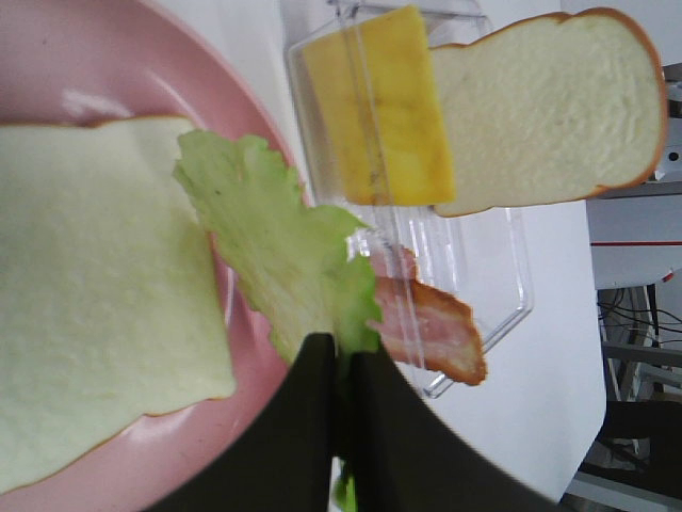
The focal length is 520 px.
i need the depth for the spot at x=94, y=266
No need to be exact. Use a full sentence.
Relative to the camera, the spot at x=94, y=266 sits at a depth of 0.16 metres.
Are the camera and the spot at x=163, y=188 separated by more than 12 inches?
no
